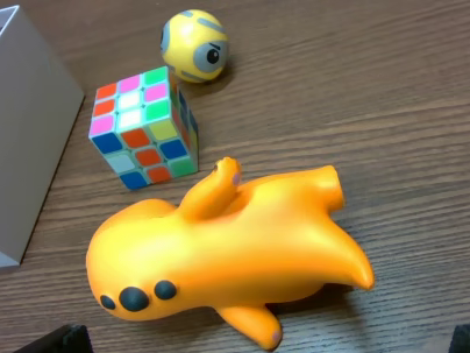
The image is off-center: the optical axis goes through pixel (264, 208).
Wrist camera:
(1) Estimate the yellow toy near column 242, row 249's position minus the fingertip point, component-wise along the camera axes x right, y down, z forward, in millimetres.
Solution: (-10, -16, 79)
